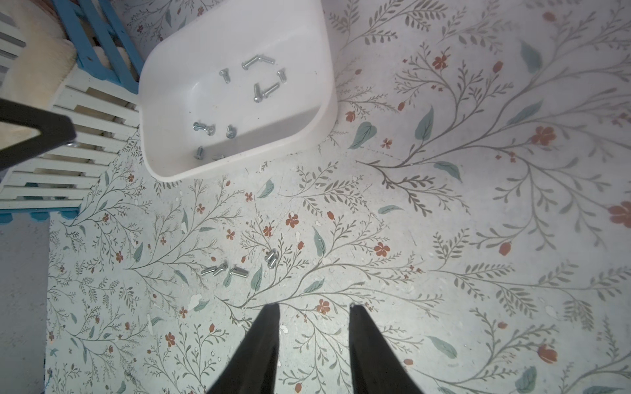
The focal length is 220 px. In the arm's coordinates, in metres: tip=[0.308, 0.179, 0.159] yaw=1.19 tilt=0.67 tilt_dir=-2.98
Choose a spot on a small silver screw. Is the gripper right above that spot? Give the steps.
Small silver screw: pixel (274, 86)
Going straight down, the gripper lands at: (367, 257)
Offset right in the image ≈ -0.109 m
Offset up in the image ≈ 0.191 m
Image right, in the arm's axes = (cos(yaw), sin(yaw)) = (cos(1.19), sin(1.19)) = (0.372, 0.928)
Image up, in the arm's axes = (-sin(yaw), cos(yaw)) = (-0.928, 0.372)
Move = offset right × image right + offset up × image up = -0.109 × (0.372, 0.928) + 0.191 × (-0.928, 0.372) = (-0.218, -0.030) m
New position = tip + move = (0.308, 0.179) + (-0.218, -0.030) = (0.090, 0.149) m
Distance to move = √((-0.218)² + (-0.030)²) = 0.220 m
Lined up (within 0.02 m)? 0.220 ≥ 0.02, so no
